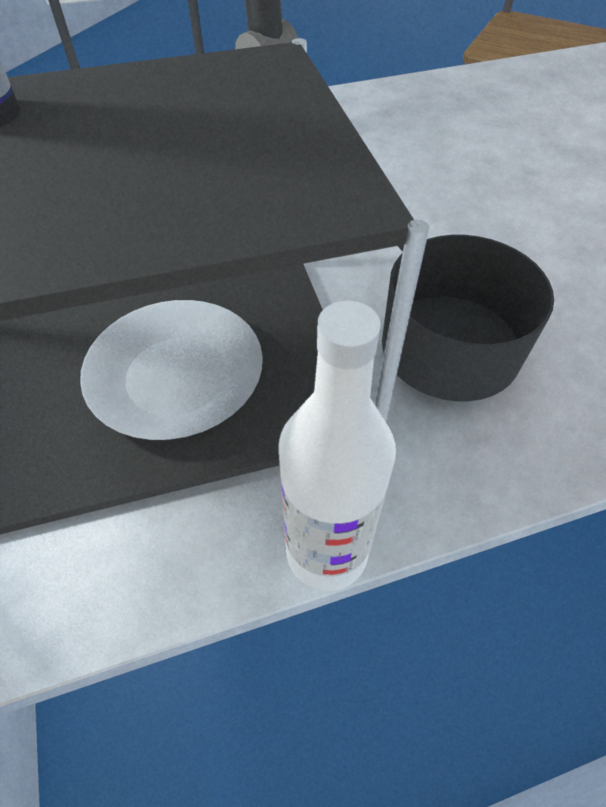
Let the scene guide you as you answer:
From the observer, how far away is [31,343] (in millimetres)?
637

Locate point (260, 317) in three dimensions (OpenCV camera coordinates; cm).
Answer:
(-5.1, -10.4, 66.1)

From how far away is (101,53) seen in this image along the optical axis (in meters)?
2.769

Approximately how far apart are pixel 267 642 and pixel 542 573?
63.2 centimetres

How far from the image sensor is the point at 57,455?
55.0 cm

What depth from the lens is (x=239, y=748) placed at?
3.405ft

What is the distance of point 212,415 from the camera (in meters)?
0.560

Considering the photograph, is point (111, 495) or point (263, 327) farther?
point (263, 327)

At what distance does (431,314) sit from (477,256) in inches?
3.38

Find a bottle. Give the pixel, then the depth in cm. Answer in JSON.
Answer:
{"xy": [336, 455], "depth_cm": 31.6}

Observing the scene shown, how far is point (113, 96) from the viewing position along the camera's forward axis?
1.495 ft

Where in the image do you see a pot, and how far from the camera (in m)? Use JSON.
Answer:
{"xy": [470, 310], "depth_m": 0.681}

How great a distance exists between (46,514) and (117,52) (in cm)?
302.8

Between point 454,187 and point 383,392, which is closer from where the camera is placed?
point 383,392

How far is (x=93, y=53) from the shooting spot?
2.764 metres

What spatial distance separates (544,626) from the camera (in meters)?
1.164

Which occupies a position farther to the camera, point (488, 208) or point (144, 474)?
point (488, 208)

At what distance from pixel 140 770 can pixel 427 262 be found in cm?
103.2

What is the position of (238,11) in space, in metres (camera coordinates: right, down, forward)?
(-0.362, -2.209, 3.075)
